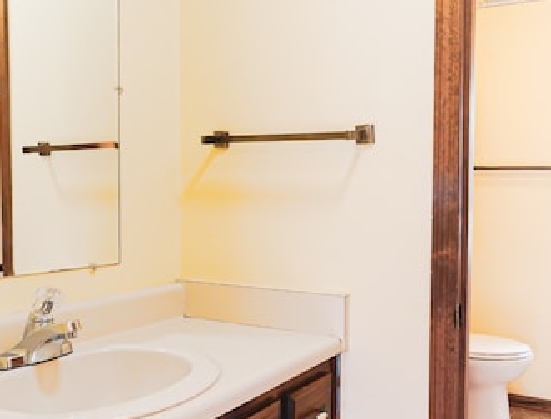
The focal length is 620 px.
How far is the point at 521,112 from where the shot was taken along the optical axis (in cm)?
324

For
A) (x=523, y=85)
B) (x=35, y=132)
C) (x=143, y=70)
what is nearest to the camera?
(x=35, y=132)

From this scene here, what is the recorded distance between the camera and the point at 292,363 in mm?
1336

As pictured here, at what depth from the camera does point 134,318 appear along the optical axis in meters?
1.63

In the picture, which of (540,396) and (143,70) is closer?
(143,70)

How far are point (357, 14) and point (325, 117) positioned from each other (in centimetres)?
27

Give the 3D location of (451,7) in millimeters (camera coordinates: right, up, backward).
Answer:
(407, 466, -1428)

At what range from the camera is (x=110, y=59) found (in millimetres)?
1632

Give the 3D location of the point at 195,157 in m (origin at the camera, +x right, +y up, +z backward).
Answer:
(-0.23, 0.15, -1.82)

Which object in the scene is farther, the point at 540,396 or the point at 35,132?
the point at 540,396

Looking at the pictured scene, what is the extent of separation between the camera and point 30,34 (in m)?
1.44

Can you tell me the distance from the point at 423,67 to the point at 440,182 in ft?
0.91

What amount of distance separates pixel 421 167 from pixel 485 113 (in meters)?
2.07

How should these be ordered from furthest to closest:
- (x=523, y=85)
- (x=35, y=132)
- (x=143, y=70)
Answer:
(x=523, y=85), (x=143, y=70), (x=35, y=132)

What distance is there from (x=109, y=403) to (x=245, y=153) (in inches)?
29.4

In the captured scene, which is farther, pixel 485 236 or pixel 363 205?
pixel 485 236

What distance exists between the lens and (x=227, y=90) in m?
1.76

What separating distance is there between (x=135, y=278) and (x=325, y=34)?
32.5 inches

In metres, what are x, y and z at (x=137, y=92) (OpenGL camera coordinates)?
(-0.38, 0.32, -1.70)

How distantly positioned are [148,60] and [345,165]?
2.08 feet

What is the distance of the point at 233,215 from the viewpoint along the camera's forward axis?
175 centimetres

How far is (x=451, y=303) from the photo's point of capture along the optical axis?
1434 mm

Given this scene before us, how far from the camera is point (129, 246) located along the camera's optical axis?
1675 mm
